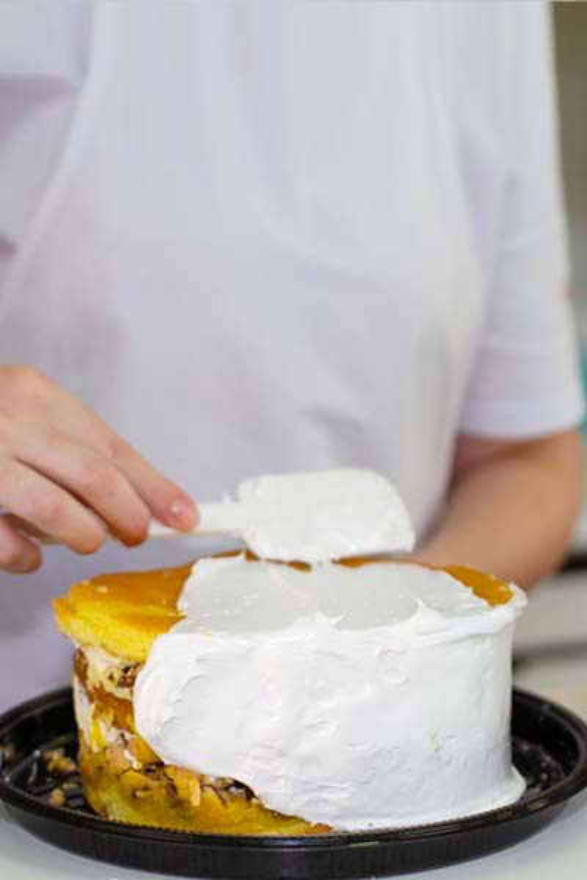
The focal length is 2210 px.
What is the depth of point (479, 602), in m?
1.07
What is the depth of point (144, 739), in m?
1.02
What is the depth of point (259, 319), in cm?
140.8
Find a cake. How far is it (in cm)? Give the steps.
Location: (292, 694)
Opposite edges: (77, 694), (508, 694)
Apparent size = 508 − 77 = 431 px
Actual size ≈ 20.0 cm
Distance = focal length × actual size / apparent size = 2210 × 20.0 / 431 = 102.6 cm
